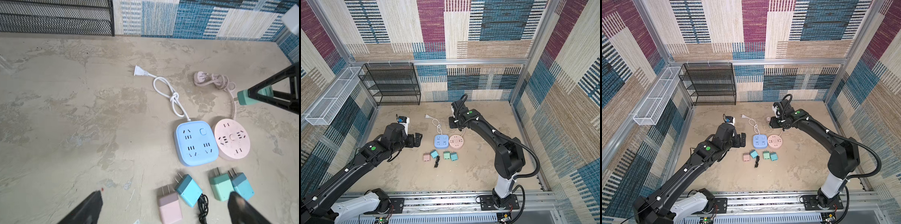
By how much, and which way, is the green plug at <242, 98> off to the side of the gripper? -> 149 millimeters to the right
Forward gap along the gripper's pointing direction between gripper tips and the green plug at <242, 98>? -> 170 millimeters
